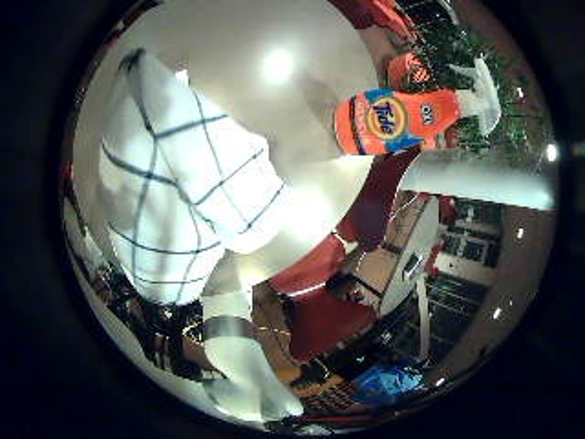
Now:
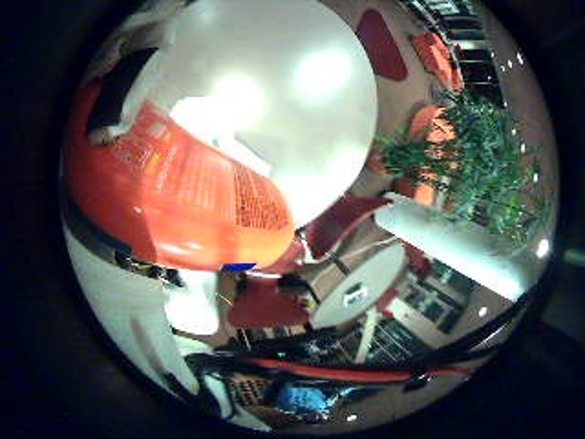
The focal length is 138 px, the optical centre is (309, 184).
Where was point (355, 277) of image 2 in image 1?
[408, 250]
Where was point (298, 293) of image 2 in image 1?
[348, 289]
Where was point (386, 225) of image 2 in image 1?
[406, 186]
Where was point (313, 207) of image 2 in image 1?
[352, 186]
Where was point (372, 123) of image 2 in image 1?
[370, 65]
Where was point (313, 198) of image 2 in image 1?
[348, 173]
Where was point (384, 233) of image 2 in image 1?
[405, 195]
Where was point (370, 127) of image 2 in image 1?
[370, 69]
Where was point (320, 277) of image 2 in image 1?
[361, 262]
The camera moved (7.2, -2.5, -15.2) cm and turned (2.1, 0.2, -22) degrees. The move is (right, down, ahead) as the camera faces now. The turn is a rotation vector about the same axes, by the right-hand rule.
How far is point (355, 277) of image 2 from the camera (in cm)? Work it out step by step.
Match in image 1: (408, 250)
Lens distortion: too large to triangulate
Estimated depth ~ 72.2 cm
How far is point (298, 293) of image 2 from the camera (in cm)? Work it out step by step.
Match in image 1: (348, 289)
Lens distortion: too large to triangulate
Estimated depth ~ 121.2 cm
